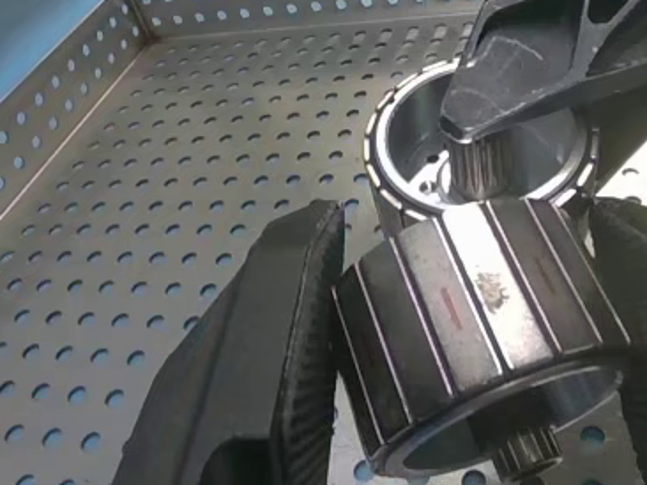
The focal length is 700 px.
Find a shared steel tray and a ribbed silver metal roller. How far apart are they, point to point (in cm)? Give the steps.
Shared steel tray: at (11, 308), depth ≈ 26.5 cm
Ribbed silver metal roller: at (483, 338), depth ≈ 7.8 cm
Offset in the image plane ≈ 16.0 cm
Depth offset = 26.5 - 7.8 = 18.7 cm
Straight-line distance = √(offset in the image plane² + depth offset²) = √(16.0² + 18.7²) = 24.6 cm
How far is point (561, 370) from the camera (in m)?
0.078
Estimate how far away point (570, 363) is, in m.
0.077
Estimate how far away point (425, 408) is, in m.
0.078
